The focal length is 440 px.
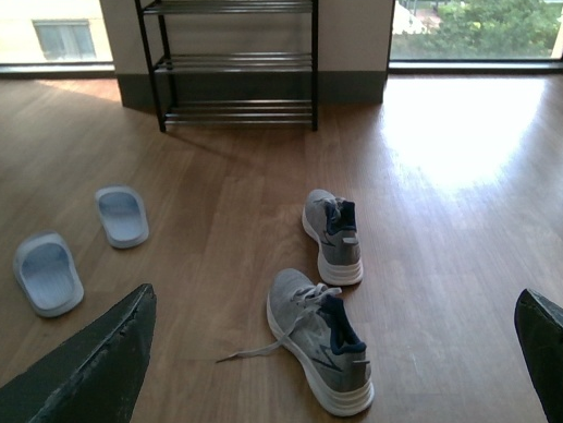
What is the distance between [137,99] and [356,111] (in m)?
0.747

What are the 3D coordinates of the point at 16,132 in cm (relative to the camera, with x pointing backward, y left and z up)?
(-140.1, 84.0, 25.2)

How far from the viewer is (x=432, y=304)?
29.06 inches

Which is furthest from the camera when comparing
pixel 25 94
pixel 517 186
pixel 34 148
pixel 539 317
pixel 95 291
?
pixel 25 94

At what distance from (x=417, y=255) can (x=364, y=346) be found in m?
0.339

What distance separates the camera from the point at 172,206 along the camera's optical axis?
3.323 feet

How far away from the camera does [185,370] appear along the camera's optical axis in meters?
0.660

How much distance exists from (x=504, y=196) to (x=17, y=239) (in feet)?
3.563

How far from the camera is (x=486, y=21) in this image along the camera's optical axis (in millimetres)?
1674

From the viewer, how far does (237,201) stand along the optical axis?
102.2 cm

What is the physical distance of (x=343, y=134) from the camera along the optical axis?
4.233ft

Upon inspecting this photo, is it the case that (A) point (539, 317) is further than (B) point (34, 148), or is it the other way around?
(B) point (34, 148)

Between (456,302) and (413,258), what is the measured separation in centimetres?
12.4

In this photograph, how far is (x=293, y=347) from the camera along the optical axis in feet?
2.101

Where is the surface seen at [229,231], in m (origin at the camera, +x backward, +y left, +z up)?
(-0.925, 0.110, -0.042)

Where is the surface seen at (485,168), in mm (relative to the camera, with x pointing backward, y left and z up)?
(-1099, -529, 112)

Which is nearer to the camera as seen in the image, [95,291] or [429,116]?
[95,291]

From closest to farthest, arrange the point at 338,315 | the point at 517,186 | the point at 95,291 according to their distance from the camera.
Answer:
1. the point at 338,315
2. the point at 95,291
3. the point at 517,186

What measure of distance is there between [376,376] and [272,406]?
0.516 ft

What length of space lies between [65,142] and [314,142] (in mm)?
749

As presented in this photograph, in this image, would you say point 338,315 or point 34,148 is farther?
point 34,148

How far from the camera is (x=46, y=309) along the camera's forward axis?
29.03 inches

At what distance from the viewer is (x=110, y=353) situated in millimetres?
80
